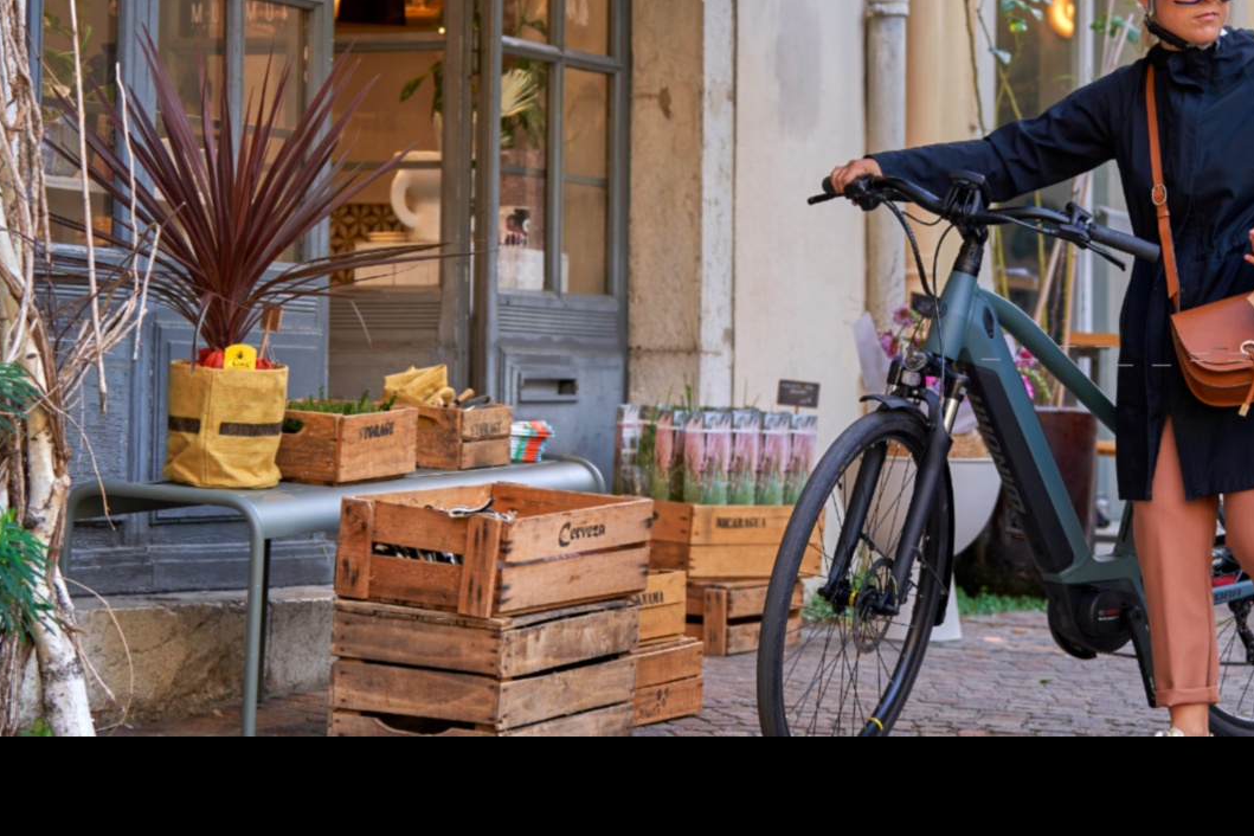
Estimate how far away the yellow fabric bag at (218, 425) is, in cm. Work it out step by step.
Opposite edges: (225, 368), (225, 488)
Physical size ~ 22.3 cm
Size in pixels = 488 - 368 = 120 px
Focal length ~ 2320 px
Depth = focal length * physical size / size in pixels = 2320 * 22.3 / 120 = 431.1 cm
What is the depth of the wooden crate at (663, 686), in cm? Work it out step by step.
Opposite edges: (668, 639), (668, 720)
Physical size ~ 16.8 cm
Size in pixels = 720 - 639 = 81 px
Depth = focal length * physical size / size in pixels = 2320 * 16.8 / 81 = 481.2 cm
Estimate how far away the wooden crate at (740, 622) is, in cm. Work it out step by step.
Opposite edges: (685, 617), (801, 618)
Physical size ~ 28.4 cm
Size in pixels = sqrt((801 - 685)**2 + (618 - 617)**2) = 116 px
Depth = focal length * physical size / size in pixels = 2320 * 28.4 / 116 = 568.0 cm
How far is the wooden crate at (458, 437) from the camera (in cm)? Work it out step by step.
Opposite edges: (416, 437), (510, 437)
Physical size ~ 19.4 cm
Size in pixels = 510 - 416 = 94 px
Depth = focal length * physical size / size in pixels = 2320 * 19.4 / 94 = 478.8 cm
